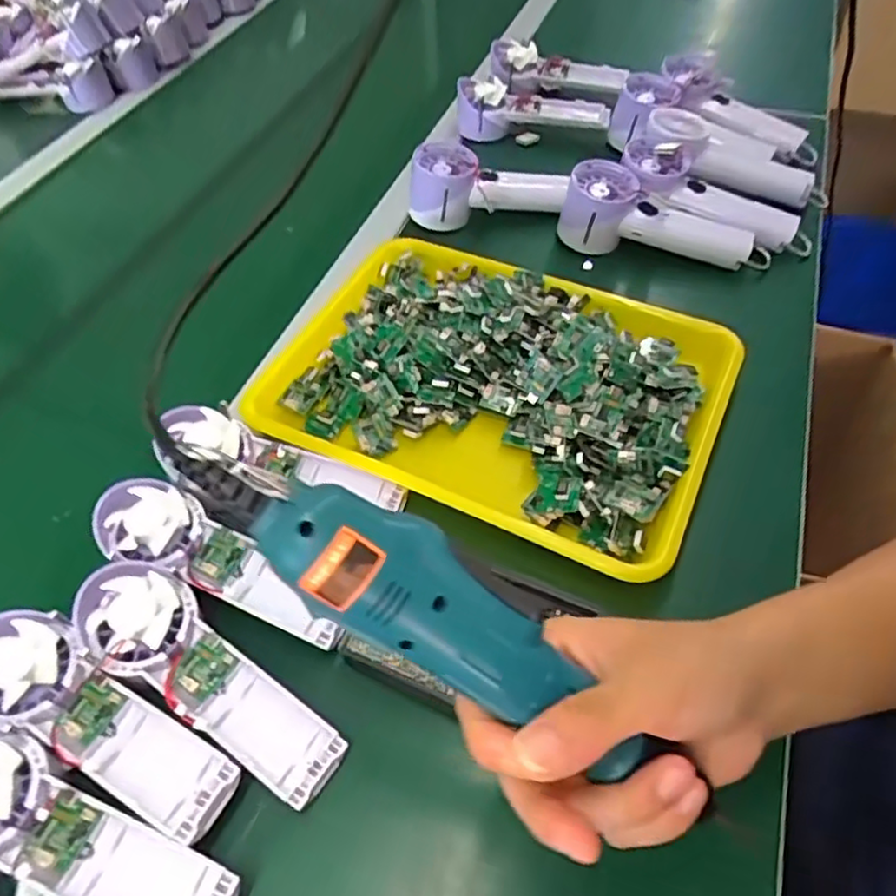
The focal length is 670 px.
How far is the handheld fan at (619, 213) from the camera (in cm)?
63.9
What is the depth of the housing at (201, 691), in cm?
38.9
